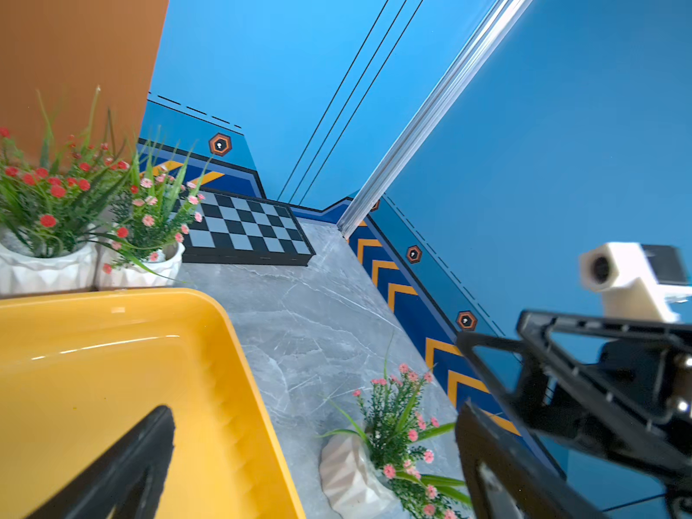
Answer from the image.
Prompt: Point column 221, row 168 is how far from the camera?
A. 12 centimeters
B. 27 centimeters
C. 6 centimeters
D. 58 centimeters
Response: D. 58 centimeters

Prompt: Determine the additional camera distance of point column 592, row 233 over point column 382, row 475.
A. 44 centimeters
B. 25 centimeters
Response: B. 25 centimeters

Prompt: What's farther from the viewpoint: point column 395, row 148 or point column 172, row 180?
A. point column 395, row 148
B. point column 172, row 180
Response: A. point column 395, row 148

Prompt: Which object lies further away from the lens, point column 177, row 334 or point column 619, row 321?
A. point column 177, row 334
B. point column 619, row 321
Response: A. point column 177, row 334

Prompt: How far would I have to move to get from point column 592, row 233 to point column 221, row 168 in a straight line?
A. 33 centimeters
B. 72 centimeters
Response: B. 72 centimeters

